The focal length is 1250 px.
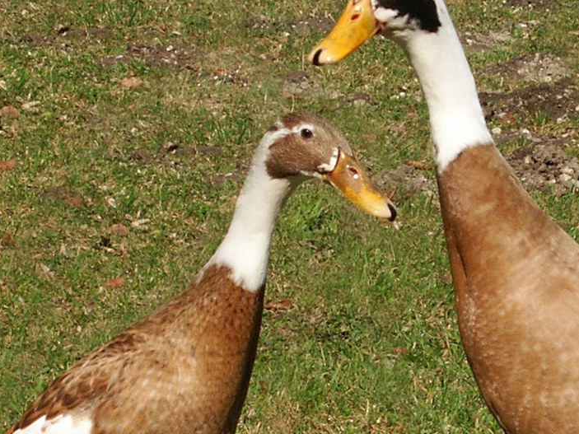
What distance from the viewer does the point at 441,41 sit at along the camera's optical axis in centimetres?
474

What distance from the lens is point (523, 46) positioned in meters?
10.3

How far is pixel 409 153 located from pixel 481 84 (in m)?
1.32

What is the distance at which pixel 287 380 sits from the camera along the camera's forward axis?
642cm

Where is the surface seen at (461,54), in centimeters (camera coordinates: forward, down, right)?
(476, -62, 66)

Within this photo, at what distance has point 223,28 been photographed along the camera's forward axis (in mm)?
10621

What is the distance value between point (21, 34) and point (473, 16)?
3.87 m

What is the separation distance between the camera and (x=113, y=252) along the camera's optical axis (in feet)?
24.7

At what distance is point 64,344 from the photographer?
669cm

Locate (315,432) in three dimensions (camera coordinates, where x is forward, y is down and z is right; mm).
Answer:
(6058, 1045, 124)

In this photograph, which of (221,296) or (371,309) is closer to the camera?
(221,296)

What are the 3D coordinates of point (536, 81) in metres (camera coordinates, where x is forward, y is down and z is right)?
(9.74, -1.07, 1.95)

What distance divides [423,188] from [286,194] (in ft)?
12.3

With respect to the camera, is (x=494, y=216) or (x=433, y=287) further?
(x=433, y=287)

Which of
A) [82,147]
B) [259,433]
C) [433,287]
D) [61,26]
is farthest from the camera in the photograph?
[61,26]

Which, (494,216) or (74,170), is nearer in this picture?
(494,216)

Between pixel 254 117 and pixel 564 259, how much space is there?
4777 millimetres

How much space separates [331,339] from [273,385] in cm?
52

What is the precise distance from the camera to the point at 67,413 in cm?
465

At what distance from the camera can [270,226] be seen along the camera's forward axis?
4.66 m

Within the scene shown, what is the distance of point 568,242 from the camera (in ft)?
15.9

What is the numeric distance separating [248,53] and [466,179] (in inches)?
225

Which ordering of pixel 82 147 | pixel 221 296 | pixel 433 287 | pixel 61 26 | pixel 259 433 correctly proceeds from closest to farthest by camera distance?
pixel 221 296 < pixel 259 433 < pixel 433 287 < pixel 82 147 < pixel 61 26
